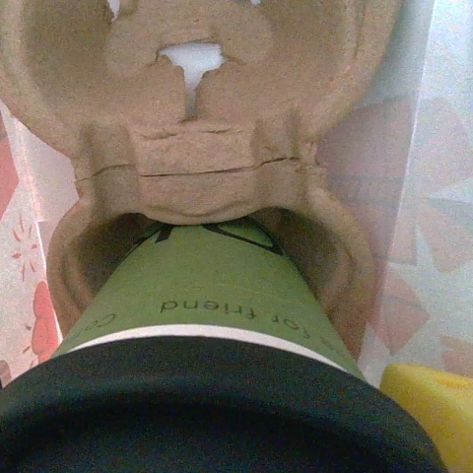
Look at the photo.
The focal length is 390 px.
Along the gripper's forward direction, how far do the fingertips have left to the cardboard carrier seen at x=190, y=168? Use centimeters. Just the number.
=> 4.0
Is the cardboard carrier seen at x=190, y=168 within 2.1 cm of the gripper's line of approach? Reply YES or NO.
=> NO
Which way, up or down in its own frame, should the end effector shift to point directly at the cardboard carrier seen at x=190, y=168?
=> up
